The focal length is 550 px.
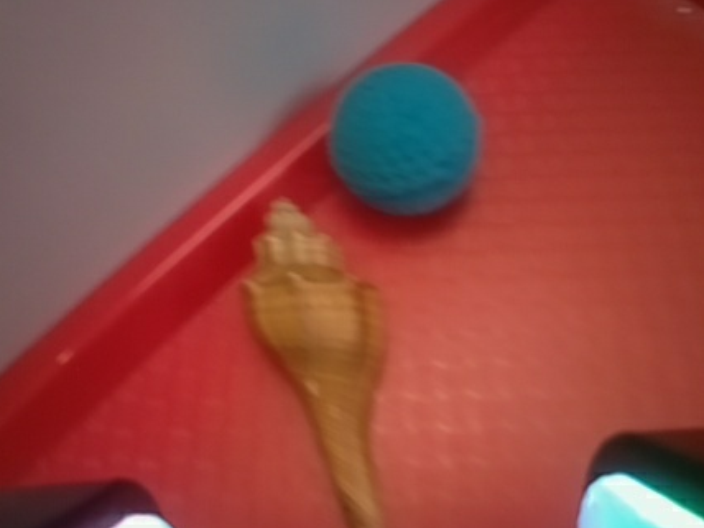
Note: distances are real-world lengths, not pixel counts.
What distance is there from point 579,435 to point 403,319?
0.05 metres

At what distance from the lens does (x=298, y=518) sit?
0.411ft

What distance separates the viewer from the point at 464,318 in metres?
0.14

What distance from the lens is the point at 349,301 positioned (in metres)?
0.13

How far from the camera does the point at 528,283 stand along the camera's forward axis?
144mm

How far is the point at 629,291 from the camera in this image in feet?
0.46

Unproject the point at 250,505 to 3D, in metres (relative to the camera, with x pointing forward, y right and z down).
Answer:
(0.128, -0.025, 0.058)

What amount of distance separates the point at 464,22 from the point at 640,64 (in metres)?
0.06

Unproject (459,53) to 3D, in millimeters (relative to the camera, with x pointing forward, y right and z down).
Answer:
(171, 34, -66)

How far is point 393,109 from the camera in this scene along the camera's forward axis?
134mm

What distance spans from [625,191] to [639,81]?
4.1 cm

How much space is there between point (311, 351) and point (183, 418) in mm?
41

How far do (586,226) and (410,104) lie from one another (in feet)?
0.20

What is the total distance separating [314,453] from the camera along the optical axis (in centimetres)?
13.2

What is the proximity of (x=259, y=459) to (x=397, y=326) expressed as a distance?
0.159ft

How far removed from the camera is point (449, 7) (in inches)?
6.76

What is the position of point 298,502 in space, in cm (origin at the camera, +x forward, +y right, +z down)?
(12.7, -1.3, 5.7)

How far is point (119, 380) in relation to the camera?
0.14m
